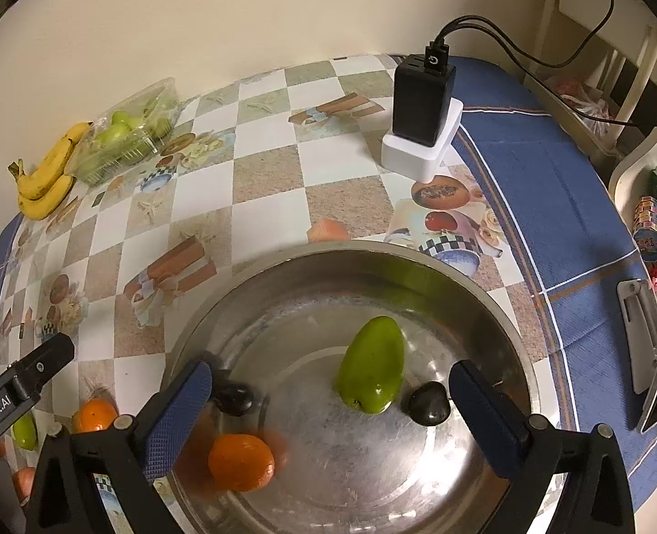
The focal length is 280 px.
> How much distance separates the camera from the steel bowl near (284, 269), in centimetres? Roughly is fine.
18 cm
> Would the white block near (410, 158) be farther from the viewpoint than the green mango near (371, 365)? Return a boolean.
true
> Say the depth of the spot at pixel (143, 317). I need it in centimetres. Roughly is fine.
20 cm
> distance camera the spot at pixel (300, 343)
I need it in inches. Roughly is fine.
7 in
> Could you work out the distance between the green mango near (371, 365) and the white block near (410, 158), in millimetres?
165 mm
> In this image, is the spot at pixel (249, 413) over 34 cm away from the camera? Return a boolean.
false
